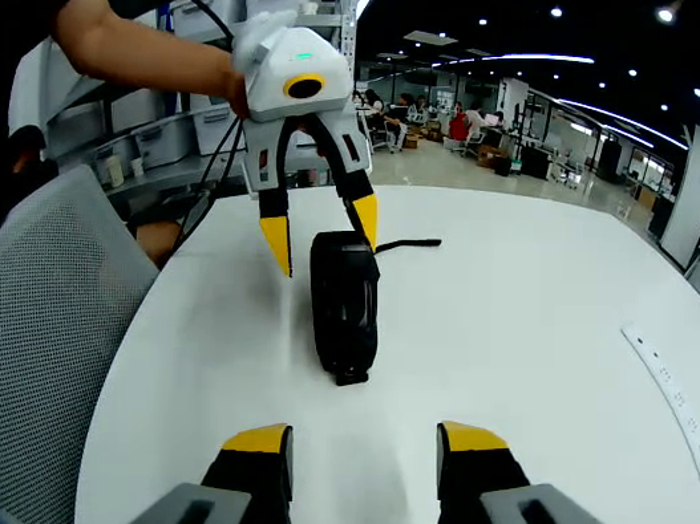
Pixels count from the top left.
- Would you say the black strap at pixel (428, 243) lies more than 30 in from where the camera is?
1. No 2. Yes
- 1. No
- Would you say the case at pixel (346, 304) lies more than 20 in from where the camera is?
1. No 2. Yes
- 1. No
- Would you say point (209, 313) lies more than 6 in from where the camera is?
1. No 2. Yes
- 2. Yes
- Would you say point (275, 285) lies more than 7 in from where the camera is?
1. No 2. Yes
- 2. Yes
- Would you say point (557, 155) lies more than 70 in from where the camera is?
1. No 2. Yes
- 2. Yes
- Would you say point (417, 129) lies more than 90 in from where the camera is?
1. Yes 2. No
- 1. Yes
